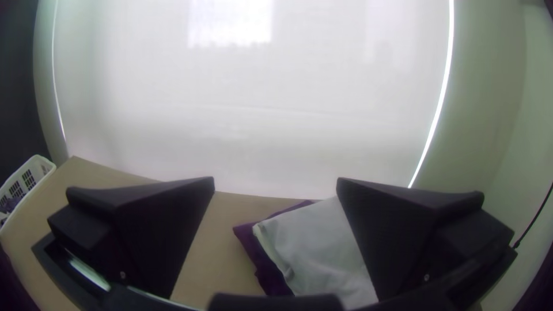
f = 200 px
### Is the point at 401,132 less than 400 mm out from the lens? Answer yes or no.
no

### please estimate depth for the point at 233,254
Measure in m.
0.362 m.

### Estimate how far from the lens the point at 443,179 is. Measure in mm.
Looks like 505 mm.

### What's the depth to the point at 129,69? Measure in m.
That's 0.533 m.

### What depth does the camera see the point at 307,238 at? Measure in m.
I'd say 0.320 m.

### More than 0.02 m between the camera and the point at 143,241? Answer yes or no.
yes

